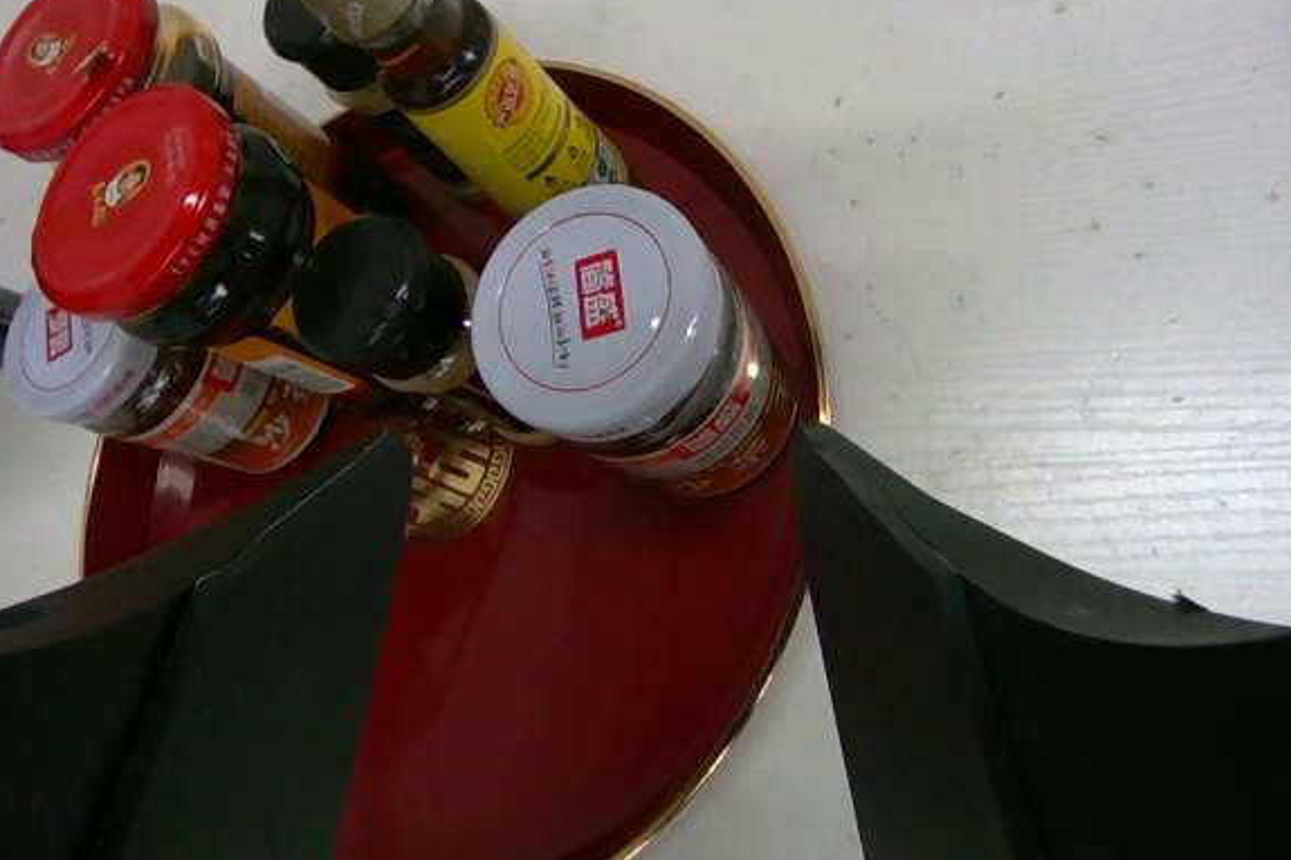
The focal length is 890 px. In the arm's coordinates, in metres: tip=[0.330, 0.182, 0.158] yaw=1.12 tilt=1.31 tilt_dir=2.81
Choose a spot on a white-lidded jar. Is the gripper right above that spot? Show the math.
White-lidded jar: pixel (607, 326)
Where the gripper would land: (800, 564)
Gap right in the picture ≈ -0.016 m
Gap up in the picture ≈ 0.040 m
Picture right, in the arm's axes = (cos(yaw), sin(yaw)) = (cos(1.12), sin(1.12)) = (0.436, 0.900)
Picture up, in the arm's axes = (-sin(yaw), cos(yaw)) = (-0.900, 0.436)
Move = gap right · picture right + gap up · picture up = -0.016 · (0.436, 0.900) + 0.040 · (-0.900, 0.436) = (-0.043, 0.003) m
Goal = tip + move = (0.330, 0.182) + (-0.043, 0.003) = (0.287, 0.185) m
Distance to move = √((-0.043)² + 0.003²) = 0.043 m
Lined up (within 0.02 m)? 0.043 ≥ 0.02, so no
